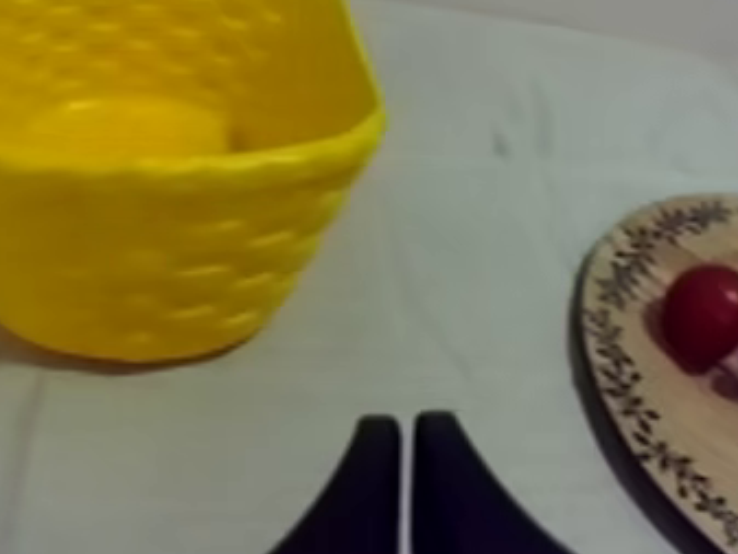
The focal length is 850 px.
### Distance, the point at (653, 66) to the point at (211, 397), in centimetres? Round it. Leave out the unit.
52

### Could you estimate how far the point at (544, 211) is from the camera, in centimetres? Round it. Leave out the unit.
50

### Camera-to-point at (36, 279) range, in centimetres? Round it. Leave out the unit.
30

### How far away from the viewer does the point at (482, 209) sit, in centimetres? Round it. Leave out the unit.
49

### distance from camera to the point at (79, 298), in centimetres? Round it. Leave out the unit.
31

### What depth would a depth sensor at the camera report for the point at (653, 66), in centimetres? Round it. Leave out the unit.
69

